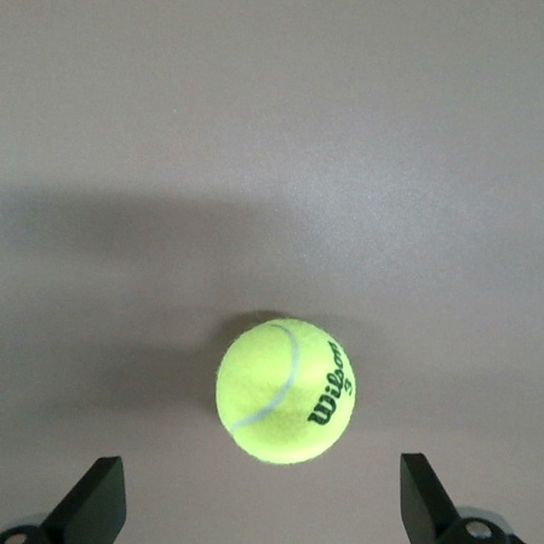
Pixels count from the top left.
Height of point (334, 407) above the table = 5.2 centimeters.
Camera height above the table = 25.1 centimeters.
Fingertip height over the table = 9.8 centimeters.
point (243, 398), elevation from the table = 5.0 centimeters.
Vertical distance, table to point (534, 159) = 0.0 centimeters.
